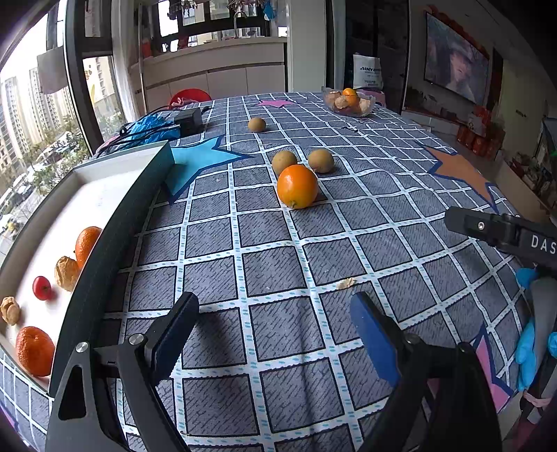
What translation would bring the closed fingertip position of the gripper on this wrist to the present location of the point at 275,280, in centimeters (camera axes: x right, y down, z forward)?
(0.2, -0.8, 0.1)

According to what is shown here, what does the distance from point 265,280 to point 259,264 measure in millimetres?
13

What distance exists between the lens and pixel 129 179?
0.231 metres

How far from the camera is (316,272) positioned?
134 mm

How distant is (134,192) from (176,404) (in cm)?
17.1

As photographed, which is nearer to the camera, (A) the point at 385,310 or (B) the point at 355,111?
(A) the point at 385,310

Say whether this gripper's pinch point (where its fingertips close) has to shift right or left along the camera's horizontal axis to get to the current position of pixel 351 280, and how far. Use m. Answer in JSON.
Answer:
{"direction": "right", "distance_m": 0.050}

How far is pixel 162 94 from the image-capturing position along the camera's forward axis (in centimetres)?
112.9

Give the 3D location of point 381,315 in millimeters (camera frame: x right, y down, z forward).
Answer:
(49, 35, 83)

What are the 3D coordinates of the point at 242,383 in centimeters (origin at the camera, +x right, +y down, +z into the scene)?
(-1.6, 7.4, 8.9)

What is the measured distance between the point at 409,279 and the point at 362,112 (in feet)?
1.309

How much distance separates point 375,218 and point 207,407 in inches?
7.05

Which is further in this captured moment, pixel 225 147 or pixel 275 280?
pixel 225 147

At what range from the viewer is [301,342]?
0.104 meters

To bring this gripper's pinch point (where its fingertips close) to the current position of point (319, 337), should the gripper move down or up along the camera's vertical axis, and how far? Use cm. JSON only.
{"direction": "down", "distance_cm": 1.9}

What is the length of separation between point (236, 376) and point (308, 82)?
1.669 metres

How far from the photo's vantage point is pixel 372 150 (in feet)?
0.850

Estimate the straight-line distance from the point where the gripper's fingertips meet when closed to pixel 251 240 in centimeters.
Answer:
4.3

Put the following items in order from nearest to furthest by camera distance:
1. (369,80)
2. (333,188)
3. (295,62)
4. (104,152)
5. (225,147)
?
(333,188), (225,147), (104,152), (295,62), (369,80)

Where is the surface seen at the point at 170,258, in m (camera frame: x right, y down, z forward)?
(-0.077, 0.015, 0.146)

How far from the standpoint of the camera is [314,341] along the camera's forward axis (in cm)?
10.4

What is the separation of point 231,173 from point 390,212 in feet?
0.540

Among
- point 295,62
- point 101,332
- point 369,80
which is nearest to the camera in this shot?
point 101,332

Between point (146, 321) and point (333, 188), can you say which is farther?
point (333, 188)

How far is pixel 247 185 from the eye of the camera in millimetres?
203

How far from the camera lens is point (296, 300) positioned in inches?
4.78

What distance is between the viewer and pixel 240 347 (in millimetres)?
103
